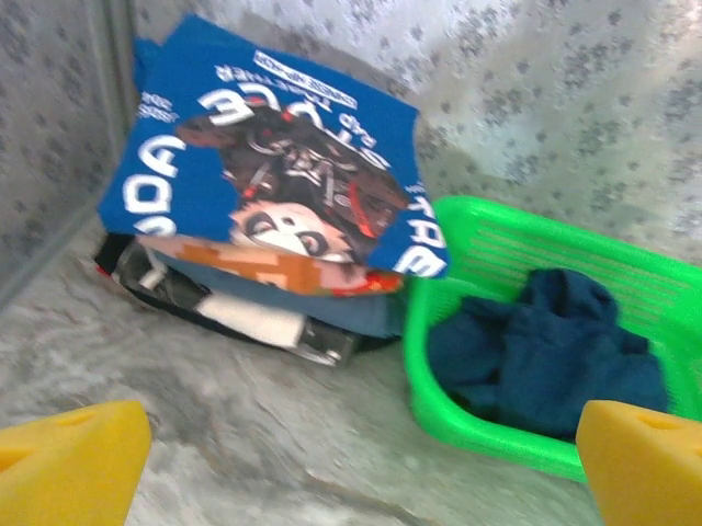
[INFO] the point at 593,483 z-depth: 3.5 inches.
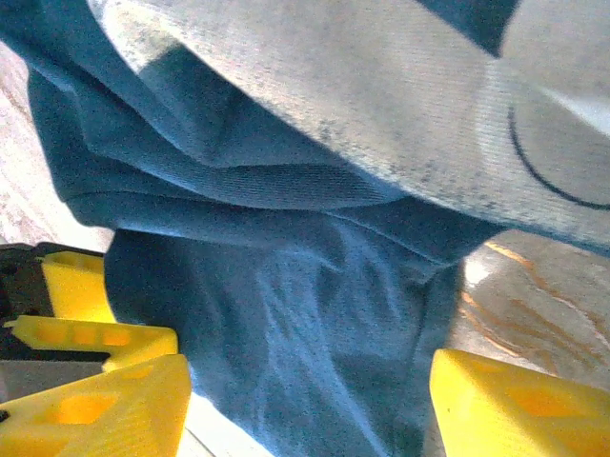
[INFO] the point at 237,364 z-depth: 6.5 inches.
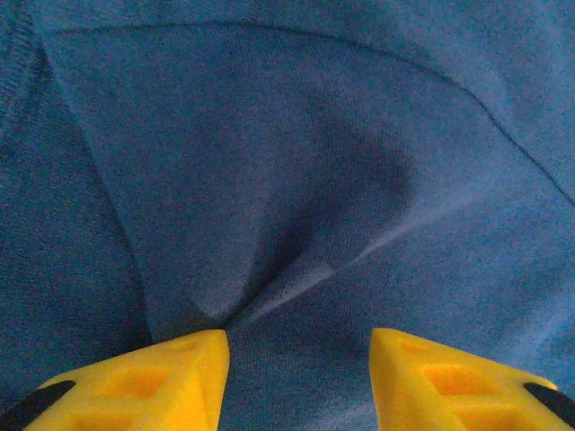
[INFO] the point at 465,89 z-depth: 3.8 inches.
